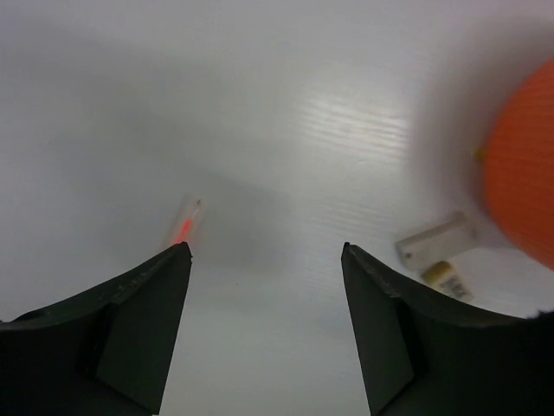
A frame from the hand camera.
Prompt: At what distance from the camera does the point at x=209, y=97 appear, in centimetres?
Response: Roughly 21.1 cm.

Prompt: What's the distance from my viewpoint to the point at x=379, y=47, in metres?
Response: Roughly 0.210 m from the viewpoint.

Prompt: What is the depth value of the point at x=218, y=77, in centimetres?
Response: Approximately 20.9 cm.

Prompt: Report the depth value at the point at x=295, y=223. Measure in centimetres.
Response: The camera is 23.7 cm from the point at x=295, y=223.

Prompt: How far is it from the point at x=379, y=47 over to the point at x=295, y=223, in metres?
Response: I'd say 0.125 m.

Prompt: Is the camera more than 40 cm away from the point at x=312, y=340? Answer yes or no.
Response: No.

